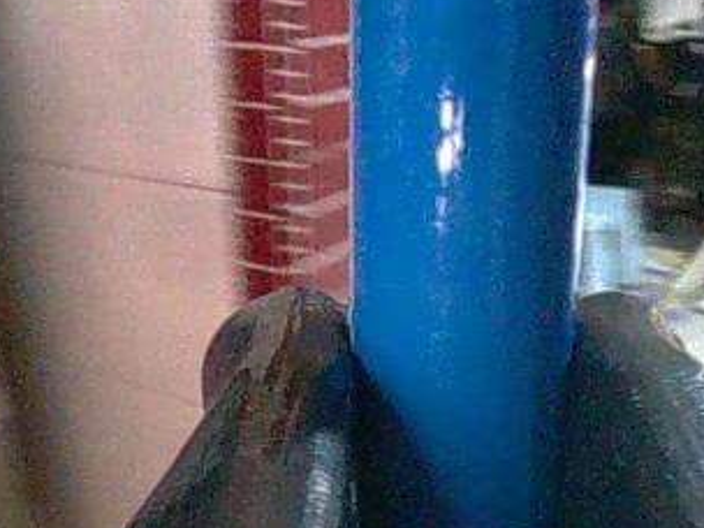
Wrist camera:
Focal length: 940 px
* **depth to the spot at column 702, row 434:** 0.070 m
* **the spot at column 506, row 512 ↔ the spot at column 691, row 464 distance:** 0.019 m
* **camera depth of the spot at column 691, row 464:** 0.067 m
* **the spot at column 318, row 346 depth (from camera):** 0.082 m
* **depth at the spot at column 415, row 346:** 0.078 m
